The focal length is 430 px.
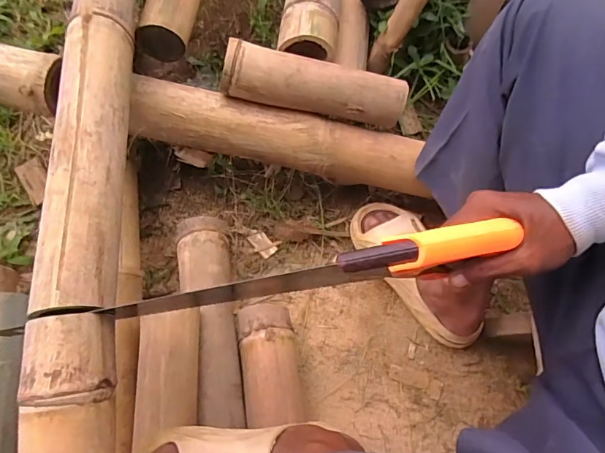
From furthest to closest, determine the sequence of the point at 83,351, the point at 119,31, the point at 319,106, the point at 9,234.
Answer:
the point at 9,234 → the point at 319,106 → the point at 119,31 → the point at 83,351

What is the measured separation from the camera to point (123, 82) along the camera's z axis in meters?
0.520

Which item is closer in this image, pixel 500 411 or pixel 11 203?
pixel 500 411

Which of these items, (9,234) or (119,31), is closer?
(119,31)

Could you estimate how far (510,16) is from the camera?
45.1 cm

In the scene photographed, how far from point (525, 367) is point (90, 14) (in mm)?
776

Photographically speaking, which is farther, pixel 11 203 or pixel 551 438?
pixel 11 203

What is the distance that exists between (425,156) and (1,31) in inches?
31.24

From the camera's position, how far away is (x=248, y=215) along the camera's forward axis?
2.444 ft

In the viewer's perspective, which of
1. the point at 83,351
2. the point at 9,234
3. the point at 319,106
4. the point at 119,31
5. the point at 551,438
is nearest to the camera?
the point at 551,438

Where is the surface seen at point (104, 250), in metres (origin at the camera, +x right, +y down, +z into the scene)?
(-0.197, 0.024, 0.430)

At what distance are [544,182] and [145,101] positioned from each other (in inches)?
20.29

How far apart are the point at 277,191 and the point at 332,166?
14.6 centimetres

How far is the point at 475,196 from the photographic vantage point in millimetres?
360

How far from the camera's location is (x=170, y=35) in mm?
617

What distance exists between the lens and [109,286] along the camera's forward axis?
424mm

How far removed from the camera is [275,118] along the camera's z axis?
0.640m

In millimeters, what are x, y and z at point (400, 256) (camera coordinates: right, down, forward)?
(81, 25, 358)

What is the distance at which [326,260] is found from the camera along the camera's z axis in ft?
2.403

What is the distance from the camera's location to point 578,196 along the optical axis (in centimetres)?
34.8

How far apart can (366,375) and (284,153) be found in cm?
35.8

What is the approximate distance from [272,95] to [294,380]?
39.5cm

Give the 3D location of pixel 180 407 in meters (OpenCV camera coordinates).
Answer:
(-0.142, 0.211, 0.505)
